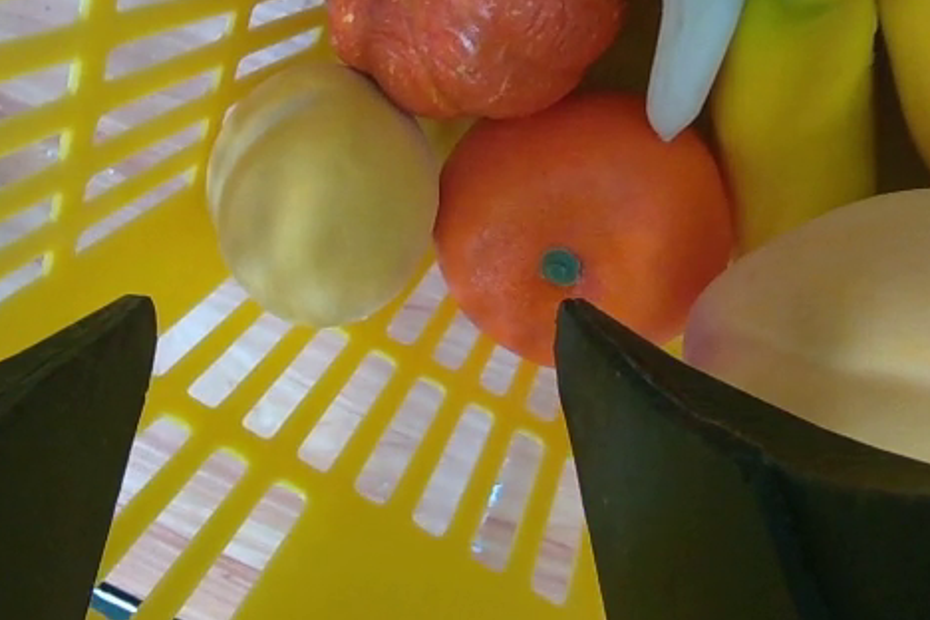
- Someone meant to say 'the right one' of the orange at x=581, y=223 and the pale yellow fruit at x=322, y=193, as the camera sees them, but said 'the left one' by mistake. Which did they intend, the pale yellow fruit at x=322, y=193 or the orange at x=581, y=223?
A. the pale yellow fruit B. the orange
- B
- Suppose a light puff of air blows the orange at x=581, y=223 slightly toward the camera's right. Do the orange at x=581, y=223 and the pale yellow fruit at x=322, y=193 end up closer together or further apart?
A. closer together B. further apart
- B
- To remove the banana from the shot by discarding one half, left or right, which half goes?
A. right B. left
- A
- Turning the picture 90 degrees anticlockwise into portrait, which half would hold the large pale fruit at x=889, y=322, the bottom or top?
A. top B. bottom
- A
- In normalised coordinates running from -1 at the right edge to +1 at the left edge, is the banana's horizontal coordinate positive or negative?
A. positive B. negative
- B
